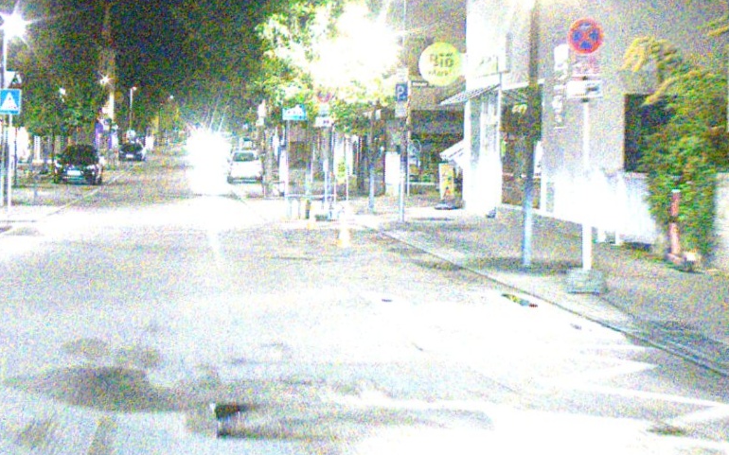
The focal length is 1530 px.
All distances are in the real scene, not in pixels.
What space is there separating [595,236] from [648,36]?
3.59 metres

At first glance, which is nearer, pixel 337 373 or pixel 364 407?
pixel 364 407

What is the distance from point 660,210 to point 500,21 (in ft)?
44.3

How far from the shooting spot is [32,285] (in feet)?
60.5

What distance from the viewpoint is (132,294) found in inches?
684

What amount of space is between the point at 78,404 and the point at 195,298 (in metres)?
7.23

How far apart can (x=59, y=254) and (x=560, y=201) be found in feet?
36.2

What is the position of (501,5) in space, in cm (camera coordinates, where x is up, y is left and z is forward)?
(507, -325, 3682)

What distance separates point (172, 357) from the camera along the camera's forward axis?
39.6 ft

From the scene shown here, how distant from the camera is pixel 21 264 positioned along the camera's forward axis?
2180 cm

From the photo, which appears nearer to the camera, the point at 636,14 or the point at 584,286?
the point at 584,286

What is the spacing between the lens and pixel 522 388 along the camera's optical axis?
35.2 feet

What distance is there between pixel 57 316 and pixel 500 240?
13.6 metres

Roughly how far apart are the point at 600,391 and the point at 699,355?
1942 millimetres

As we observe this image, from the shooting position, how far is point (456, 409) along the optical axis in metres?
9.79

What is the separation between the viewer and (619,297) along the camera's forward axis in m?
17.2

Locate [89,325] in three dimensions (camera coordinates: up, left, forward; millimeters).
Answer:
(-882, 2567, 14189)

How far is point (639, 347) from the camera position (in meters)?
13.2

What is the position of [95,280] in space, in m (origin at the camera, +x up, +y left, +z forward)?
(-0.66, 3.44, 19.35)

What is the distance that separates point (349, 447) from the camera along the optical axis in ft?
27.3

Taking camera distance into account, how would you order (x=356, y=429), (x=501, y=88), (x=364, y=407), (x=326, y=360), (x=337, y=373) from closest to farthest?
(x=356, y=429) < (x=364, y=407) < (x=337, y=373) < (x=326, y=360) < (x=501, y=88)

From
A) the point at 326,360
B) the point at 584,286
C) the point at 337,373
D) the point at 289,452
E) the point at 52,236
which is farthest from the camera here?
the point at 52,236

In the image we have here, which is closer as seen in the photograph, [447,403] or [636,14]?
[447,403]
